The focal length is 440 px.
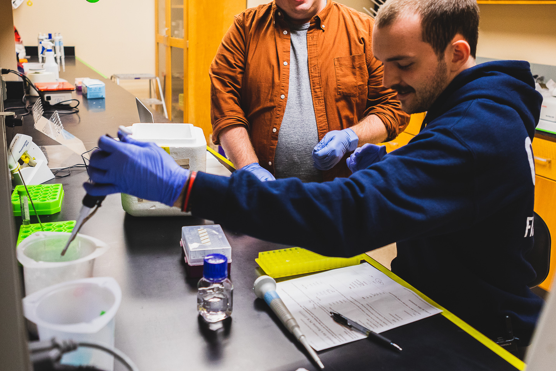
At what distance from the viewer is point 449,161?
926 mm

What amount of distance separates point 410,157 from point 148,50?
16.3ft

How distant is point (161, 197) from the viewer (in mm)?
868

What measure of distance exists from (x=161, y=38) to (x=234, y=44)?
3278 mm

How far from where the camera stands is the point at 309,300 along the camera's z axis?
104 centimetres

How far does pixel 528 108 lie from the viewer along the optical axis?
108cm

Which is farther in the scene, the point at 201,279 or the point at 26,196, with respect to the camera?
the point at 26,196

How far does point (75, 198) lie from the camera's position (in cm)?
143

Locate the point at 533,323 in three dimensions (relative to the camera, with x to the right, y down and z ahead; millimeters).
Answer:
(588, 317, 1100)

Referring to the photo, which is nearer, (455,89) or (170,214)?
(455,89)

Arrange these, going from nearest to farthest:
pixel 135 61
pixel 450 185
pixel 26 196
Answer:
pixel 450 185 < pixel 26 196 < pixel 135 61

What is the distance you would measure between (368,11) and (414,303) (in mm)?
3826

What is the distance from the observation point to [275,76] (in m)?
1.92

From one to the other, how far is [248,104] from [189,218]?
80cm

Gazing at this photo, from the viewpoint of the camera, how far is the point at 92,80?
321 centimetres

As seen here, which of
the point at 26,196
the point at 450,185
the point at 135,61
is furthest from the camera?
the point at 135,61

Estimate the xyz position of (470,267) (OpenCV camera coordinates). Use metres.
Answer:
(0.47, 0.20, 1.14)

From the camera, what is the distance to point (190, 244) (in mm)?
1099

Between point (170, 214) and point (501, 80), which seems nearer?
point (501, 80)

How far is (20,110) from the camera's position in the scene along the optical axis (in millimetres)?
2552

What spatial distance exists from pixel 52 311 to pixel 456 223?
0.79m

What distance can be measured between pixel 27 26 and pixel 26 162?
3.94 meters

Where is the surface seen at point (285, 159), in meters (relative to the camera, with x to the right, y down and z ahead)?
(0.03, -0.11, 1.97)
